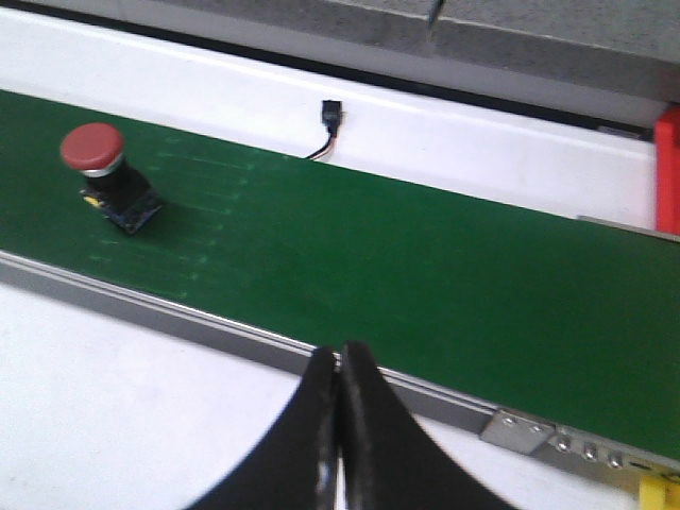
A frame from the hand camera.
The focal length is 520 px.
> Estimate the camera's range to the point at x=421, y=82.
I'd say 0.55 meters.
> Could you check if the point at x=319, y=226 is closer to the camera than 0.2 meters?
nope
